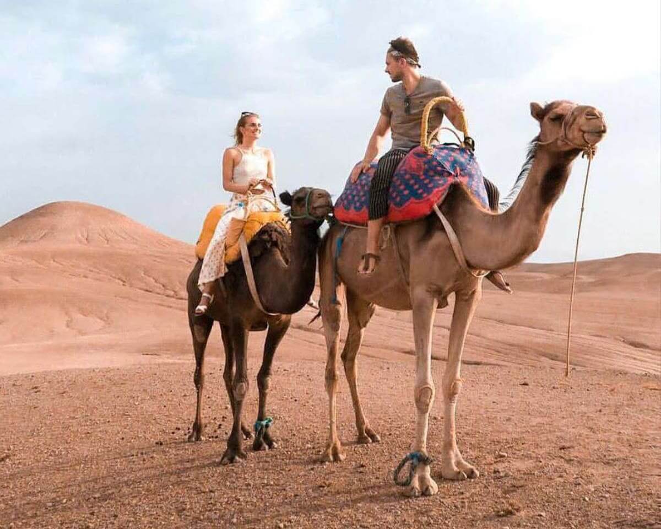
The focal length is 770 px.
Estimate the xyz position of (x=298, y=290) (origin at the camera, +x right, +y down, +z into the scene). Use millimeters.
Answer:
(-284, 234, 6906)

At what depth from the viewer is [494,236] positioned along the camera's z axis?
5.51 m

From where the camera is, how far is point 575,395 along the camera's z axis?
11.4 meters

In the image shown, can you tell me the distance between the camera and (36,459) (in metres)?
7.70

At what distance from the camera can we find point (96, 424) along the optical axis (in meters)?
9.34

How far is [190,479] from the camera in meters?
6.62

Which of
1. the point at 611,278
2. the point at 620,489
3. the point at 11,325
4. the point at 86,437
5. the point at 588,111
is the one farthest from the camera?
the point at 611,278

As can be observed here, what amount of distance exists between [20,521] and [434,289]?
356cm

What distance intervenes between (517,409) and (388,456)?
11.4 feet

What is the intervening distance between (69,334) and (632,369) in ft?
55.9

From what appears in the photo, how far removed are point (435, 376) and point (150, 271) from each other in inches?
1164

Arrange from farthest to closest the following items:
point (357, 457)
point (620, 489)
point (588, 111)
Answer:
point (357, 457), point (620, 489), point (588, 111)

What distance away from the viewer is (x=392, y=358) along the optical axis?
61.9ft

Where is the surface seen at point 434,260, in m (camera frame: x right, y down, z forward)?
(0.79, -0.03, 5.80)

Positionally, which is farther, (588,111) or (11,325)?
(11,325)

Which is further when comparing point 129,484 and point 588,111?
point 129,484

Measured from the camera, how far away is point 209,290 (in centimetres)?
766

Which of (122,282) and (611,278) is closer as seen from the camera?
(122,282)

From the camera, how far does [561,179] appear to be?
17.2ft

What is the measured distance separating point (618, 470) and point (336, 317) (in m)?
2.72

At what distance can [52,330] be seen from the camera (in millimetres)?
25641

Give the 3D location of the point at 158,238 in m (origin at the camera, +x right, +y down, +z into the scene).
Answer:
(-14.14, -2.11, 63.56)

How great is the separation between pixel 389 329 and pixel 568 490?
18.0 metres
